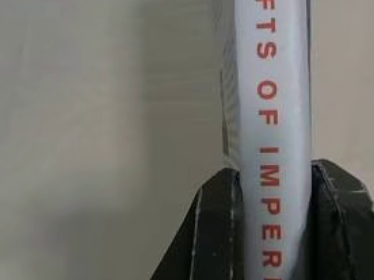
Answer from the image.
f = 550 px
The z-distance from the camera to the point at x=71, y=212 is 0.34m.
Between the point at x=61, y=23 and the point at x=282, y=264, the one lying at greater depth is the point at x=61, y=23.
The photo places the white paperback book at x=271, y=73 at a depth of 0.09m.
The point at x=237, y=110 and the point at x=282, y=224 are 0.02m apart.
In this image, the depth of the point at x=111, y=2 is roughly 0.40m.
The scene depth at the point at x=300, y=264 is 0.09m.
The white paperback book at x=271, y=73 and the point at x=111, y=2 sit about 0.32m from each other.
